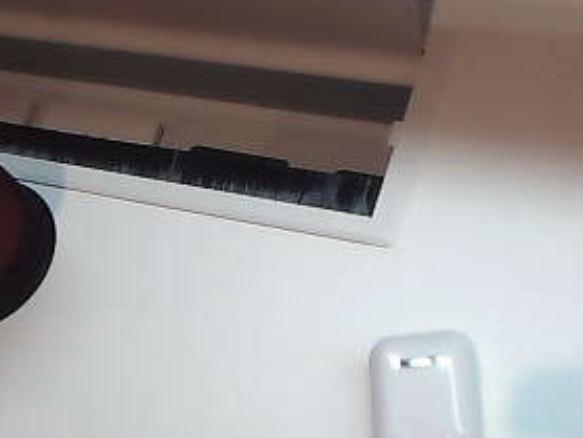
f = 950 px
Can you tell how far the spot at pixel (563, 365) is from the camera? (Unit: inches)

15.1in

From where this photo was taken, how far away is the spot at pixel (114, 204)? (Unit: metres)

0.485m

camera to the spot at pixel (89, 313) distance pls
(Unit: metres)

0.458m

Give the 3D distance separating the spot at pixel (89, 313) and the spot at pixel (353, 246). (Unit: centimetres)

13.1cm

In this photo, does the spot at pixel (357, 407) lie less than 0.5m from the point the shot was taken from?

yes

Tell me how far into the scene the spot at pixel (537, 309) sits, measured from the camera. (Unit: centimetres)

39.9cm

